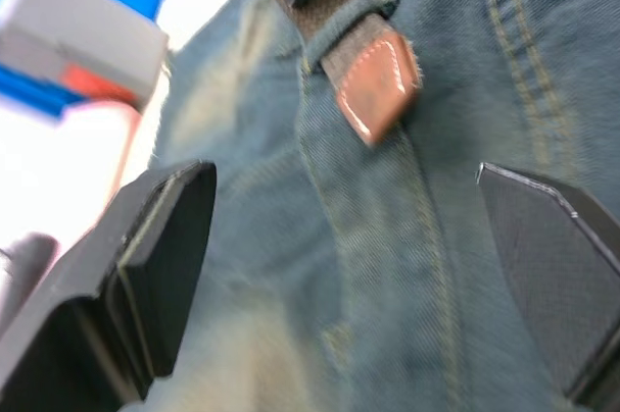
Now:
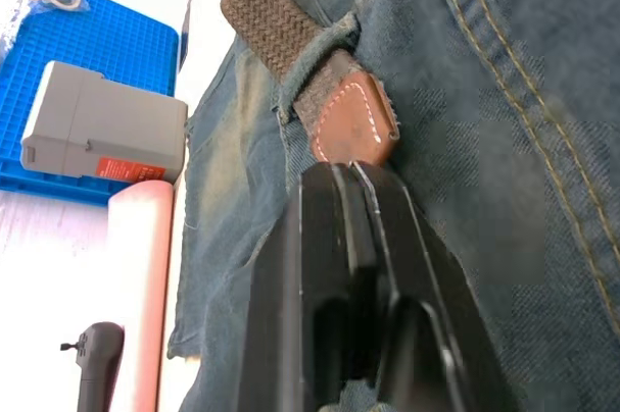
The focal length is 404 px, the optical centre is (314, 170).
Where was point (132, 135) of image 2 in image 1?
[108, 50]
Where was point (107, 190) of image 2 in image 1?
[64, 99]
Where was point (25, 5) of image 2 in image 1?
out of view
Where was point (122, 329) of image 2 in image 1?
[60, 240]
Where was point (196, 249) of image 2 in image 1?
hidden
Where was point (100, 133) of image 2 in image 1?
[75, 39]
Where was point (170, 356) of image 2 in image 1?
hidden
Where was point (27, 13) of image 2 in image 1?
out of view
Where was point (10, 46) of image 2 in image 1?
out of view
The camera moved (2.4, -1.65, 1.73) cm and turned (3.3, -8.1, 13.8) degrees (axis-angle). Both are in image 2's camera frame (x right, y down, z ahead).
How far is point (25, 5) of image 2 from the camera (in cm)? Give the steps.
Match in image 1: out of view, so can't triangulate
Estimated depth ≈ 54.2 cm
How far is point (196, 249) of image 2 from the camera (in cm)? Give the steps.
Match in image 1: hidden, so can't triangulate
Estimated depth ≈ 32.5 cm
